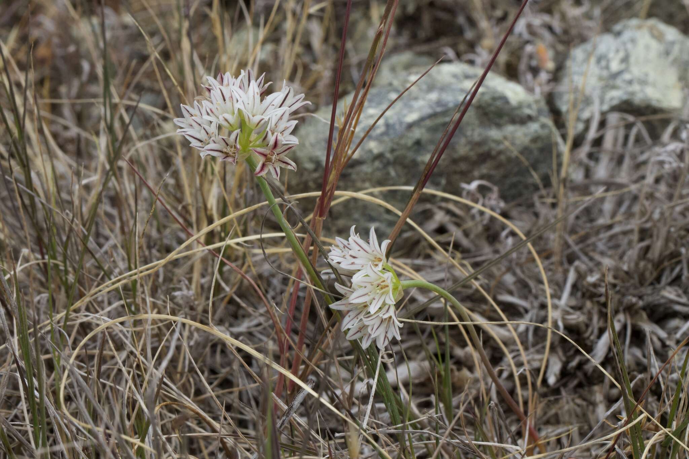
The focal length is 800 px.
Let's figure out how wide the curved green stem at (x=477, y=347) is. 0.002 meters
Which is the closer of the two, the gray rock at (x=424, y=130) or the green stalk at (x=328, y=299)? the green stalk
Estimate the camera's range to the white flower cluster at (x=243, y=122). 0.234 meters
